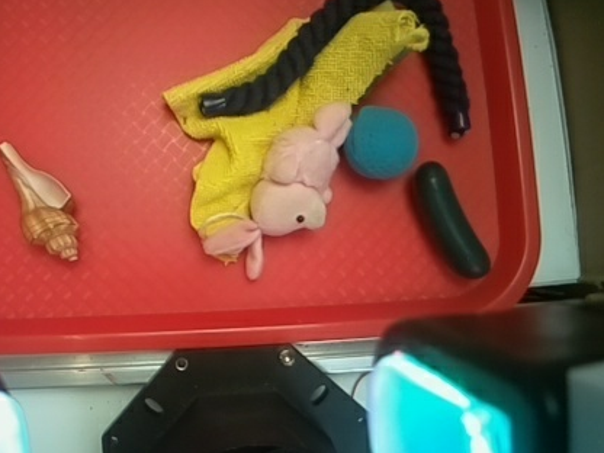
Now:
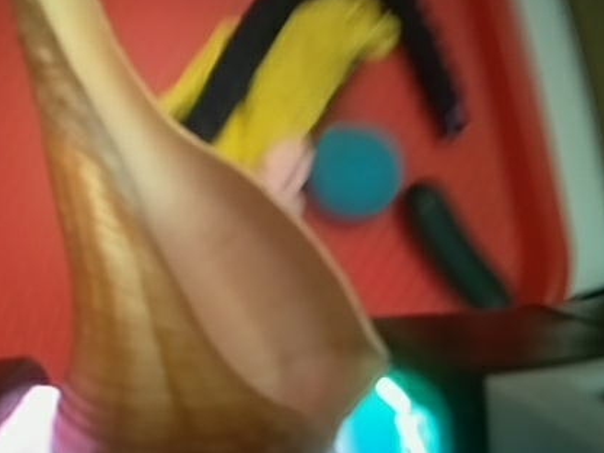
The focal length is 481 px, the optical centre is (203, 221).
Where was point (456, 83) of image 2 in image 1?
[464, 98]
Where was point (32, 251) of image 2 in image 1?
[111, 169]
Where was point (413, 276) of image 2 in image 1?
[411, 242]
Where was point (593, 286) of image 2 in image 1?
[554, 281]
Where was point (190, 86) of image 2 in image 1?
[265, 58]
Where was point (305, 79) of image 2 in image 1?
[355, 64]
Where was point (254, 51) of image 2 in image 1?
[319, 40]
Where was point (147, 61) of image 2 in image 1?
[229, 39]
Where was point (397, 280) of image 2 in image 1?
[398, 243]
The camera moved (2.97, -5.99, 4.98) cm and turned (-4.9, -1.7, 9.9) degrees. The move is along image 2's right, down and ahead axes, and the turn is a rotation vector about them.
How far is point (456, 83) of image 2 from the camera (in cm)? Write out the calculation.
Same point in image 1: (464, 98)
Lens distortion: too large to triangulate
Depth: about 21.8 cm
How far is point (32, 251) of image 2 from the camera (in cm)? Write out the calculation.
Same point in image 1: (111, 169)
Lens distortion: small
Without the rotation = (111, 169) rotated by (4.9, 1.7, -9.9) degrees = (114, 143)
Disparity in y = 143 - 251 = -108 px
Pixels from centre = 143 - 221 = -78 px
Depth = (focal length * move down - pixels from centre * move ahead) / disparity = (481 * (-5.99) - (-78) * 4.98) / (-108) = (-2881.19 - (-388.44)) / (-108) = -2492.75 / (-108) = 23.1 cm
